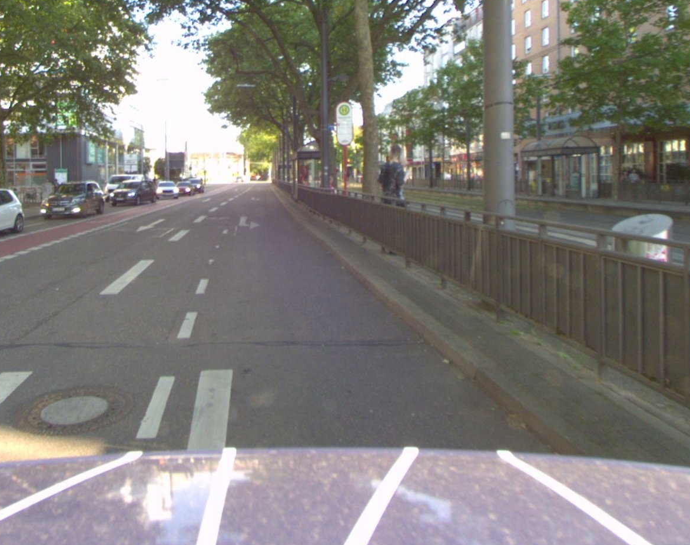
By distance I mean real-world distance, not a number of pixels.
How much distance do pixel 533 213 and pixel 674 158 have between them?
2422 cm

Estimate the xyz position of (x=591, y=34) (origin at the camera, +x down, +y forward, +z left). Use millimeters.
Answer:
(-10952, 25936, -10888)

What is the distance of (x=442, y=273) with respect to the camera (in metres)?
6.71

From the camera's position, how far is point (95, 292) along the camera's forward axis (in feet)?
24.8

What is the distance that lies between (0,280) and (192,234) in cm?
708

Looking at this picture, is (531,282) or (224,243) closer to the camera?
(531,282)

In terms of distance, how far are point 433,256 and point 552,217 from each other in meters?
16.6

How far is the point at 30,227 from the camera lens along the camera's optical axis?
1784cm

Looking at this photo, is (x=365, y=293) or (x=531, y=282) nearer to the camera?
(x=531, y=282)

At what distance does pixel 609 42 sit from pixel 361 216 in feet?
59.2

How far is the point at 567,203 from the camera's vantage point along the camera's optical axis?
25793 millimetres

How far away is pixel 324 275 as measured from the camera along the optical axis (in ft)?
29.6

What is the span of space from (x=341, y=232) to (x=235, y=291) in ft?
19.9

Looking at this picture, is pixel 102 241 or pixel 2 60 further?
pixel 2 60

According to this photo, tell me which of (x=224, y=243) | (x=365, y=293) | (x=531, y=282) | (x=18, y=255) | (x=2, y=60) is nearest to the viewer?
(x=531, y=282)

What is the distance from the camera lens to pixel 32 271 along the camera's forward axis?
30.2 ft

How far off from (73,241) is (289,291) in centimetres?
904

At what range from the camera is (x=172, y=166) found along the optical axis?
64985 millimetres

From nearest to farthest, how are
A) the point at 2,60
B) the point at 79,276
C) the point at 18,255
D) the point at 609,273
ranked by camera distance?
the point at 609,273
the point at 79,276
the point at 18,255
the point at 2,60

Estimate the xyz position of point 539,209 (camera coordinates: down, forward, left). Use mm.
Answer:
(-2966, 26056, -8199)

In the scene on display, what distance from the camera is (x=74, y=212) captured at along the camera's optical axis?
2062 cm

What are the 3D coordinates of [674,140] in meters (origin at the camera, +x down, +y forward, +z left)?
(-9.58, 42.29, -22.18)

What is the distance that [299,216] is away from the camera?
64.3ft
